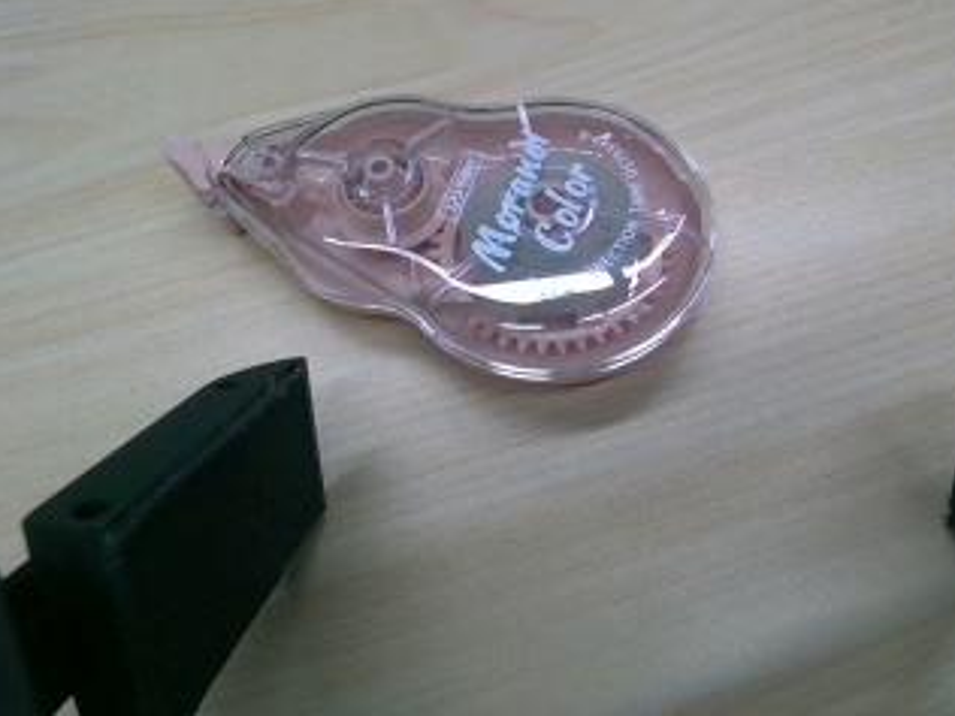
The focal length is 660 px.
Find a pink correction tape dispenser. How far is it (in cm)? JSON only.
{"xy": [466, 231], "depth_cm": 10.2}
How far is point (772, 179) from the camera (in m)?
0.124
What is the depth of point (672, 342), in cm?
10.8
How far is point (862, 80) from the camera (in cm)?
13.5
